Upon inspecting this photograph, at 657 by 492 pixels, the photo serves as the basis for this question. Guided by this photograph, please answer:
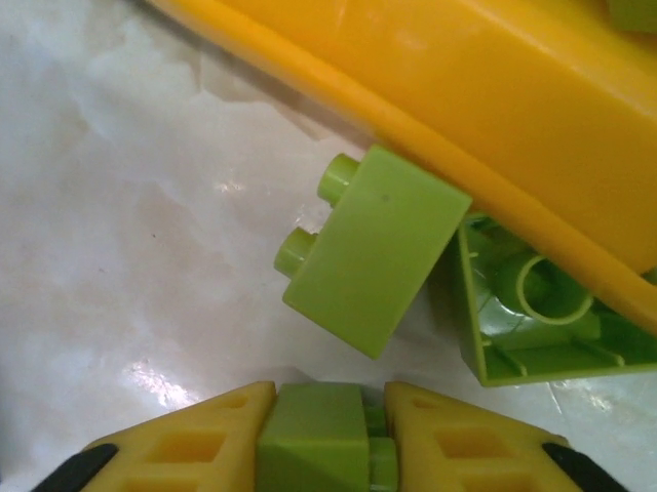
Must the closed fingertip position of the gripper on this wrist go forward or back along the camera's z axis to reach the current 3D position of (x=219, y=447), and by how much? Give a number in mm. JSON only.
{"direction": "back", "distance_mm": 24}

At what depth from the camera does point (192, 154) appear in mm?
106

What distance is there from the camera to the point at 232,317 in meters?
0.103

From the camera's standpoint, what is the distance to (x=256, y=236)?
4.04 inches

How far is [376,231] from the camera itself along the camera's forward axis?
0.220 ft

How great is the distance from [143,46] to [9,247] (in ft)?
0.222

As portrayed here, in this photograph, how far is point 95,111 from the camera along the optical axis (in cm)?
11.0

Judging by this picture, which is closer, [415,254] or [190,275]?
[415,254]

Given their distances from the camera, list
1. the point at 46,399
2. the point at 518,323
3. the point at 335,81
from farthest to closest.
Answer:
the point at 46,399 > the point at 518,323 > the point at 335,81

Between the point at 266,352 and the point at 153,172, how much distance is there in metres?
0.056

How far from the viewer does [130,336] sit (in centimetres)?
10.7

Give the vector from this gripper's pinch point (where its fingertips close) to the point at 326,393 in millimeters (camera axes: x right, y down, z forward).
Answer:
(-1, -3, -3)

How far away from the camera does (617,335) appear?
78 mm

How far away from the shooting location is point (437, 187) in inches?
2.59

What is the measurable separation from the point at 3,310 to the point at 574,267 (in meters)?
0.140

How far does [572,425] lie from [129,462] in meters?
0.091

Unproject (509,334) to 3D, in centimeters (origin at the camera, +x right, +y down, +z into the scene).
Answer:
(4.0, 1.8, 8.8)

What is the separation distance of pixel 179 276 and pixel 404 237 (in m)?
0.065

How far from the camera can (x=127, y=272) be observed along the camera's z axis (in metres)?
0.107

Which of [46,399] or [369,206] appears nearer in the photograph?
[369,206]

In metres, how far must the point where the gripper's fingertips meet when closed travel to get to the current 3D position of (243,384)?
0.024

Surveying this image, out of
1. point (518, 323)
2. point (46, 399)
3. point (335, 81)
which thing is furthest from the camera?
point (46, 399)

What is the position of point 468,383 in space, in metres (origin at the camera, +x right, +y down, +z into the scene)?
(0.033, 0.031, 0.095)

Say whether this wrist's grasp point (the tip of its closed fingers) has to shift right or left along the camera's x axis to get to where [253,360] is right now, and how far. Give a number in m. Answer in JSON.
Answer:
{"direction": "left", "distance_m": 0.020}

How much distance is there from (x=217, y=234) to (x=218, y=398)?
42 millimetres

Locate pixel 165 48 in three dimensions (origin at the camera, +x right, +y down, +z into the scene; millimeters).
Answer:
(-44, -54, 107)

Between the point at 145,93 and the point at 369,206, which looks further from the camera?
the point at 145,93
